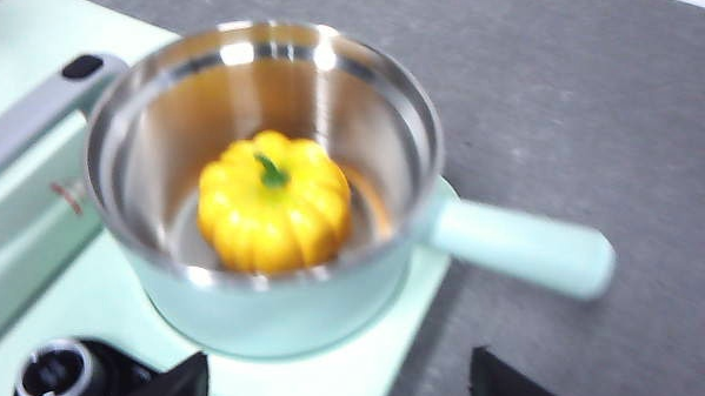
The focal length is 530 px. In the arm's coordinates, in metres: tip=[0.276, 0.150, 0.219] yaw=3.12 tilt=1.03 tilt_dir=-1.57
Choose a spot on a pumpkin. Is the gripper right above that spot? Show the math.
Pumpkin: at (272, 201)
Going straight down, the gripper lands: below the image
Gap right in the image ≈ -0.036 m
Gap up in the image ≈ 0.121 m
Image right, in the arm's axes = (cos(yaw), sin(yaw)) = (cos(3.12), sin(3.12)) = (-1.000, 0.022)
Image up, in the arm's axes = (-sin(yaw), cos(yaw)) = (-0.022, -1.000)
Move = gap right × image right + gap up × image up = -0.036 × (-1.000, 0.022) + 0.121 × (-0.022, -1.000) = (0.033, -0.122) m
Goal = tip + move = (0.276, 0.150) + (0.033, -0.122) = (0.309, 0.028) m
Length of the move = √(0.033² + (-0.122)²) = 0.126 m
Lined up (within 0.02 m)? 0.126 ≥ 0.02, so no
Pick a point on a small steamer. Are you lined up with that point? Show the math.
Small steamer: at (294, 279)
Going straight down, the gripper lands: below the image
Gap right in the image ≈ -0.018 m
Gap up in the image ≈ 0.058 m
Image right, in the arm's axes = (cos(yaw), sin(yaw)) = (cos(3.12), sin(3.12)) = (-1.000, 0.022)
Image up, in the arm's axes = (-sin(yaw), cos(yaw)) = (-0.022, -1.000)
Move = gap right × image right + gap up × image up = -0.018 × (-1.000, 0.022) + 0.058 × (-0.022, -1.000) = (0.017, -0.058) m
Goal = tip + move = (0.276, 0.150) + (0.017, -0.058) = (0.293, 0.092) m
Length of the move = √(0.017² + (-0.058)²) = 0.060 m
Lined up (within 0.02 m)? 0.060 ≥ 0.02, so no
